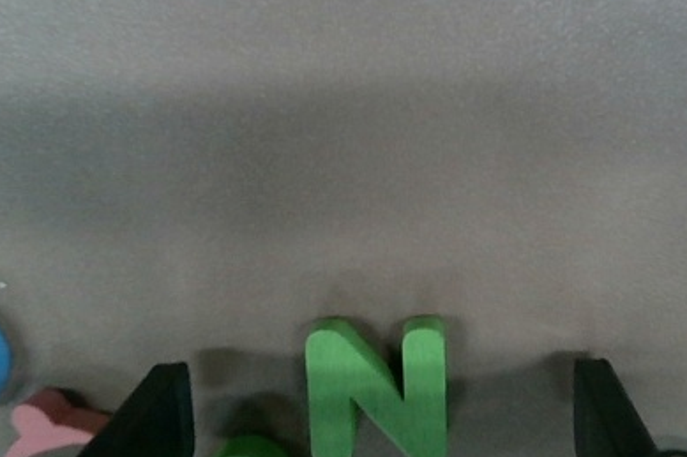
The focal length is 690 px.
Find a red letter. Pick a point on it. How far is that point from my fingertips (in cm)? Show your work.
Where the fingertips would meet: pixel (382, 376), depth: about 16.4 cm
Red letter: pixel (45, 434), depth: about 15.0 cm
Ahead = object depth - fingertip depth = 15.0 - 16.4 = -1.4 cm
Right of the fingertips: about -7.4 cm
Down from the fingertips: about 0.8 cm
Total distance = sqrt(ahead^2 + right^2 + down^2) = sqrt((-1.4)^2 + (-7.4)^2 + 0.8^2) = 7.6 cm
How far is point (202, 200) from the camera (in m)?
0.148
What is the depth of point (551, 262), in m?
0.147
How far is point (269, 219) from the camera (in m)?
0.148
